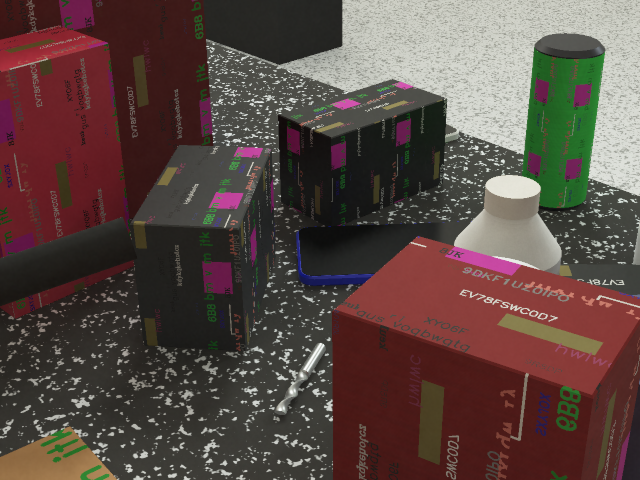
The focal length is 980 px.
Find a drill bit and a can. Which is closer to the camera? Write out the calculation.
Drill bit: pixel (301, 377), depth ≈ 59.2 cm
Can: pixel (562, 117), depth ≈ 75.0 cm
Compare the depths: 59.2 < 75.0
Answer: drill bit
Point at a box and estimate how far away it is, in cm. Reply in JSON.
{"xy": [205, 247], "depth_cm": 59.1}
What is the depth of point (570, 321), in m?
0.358
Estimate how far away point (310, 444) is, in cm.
54.6
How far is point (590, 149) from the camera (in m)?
0.775
